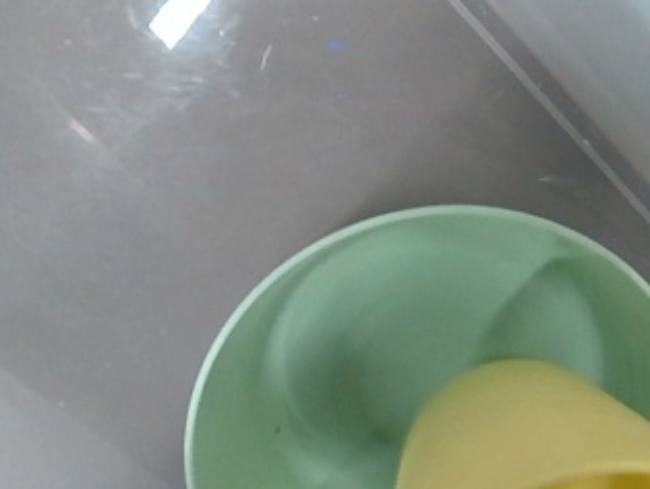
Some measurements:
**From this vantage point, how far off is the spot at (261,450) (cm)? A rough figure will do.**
Approximately 22 centimetres.

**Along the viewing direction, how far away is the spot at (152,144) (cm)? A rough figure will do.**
Approximately 22 centimetres.

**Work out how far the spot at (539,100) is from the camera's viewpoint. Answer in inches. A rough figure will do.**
Approximately 8 inches.

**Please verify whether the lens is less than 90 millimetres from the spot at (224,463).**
No.

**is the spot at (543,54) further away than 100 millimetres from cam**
Yes.

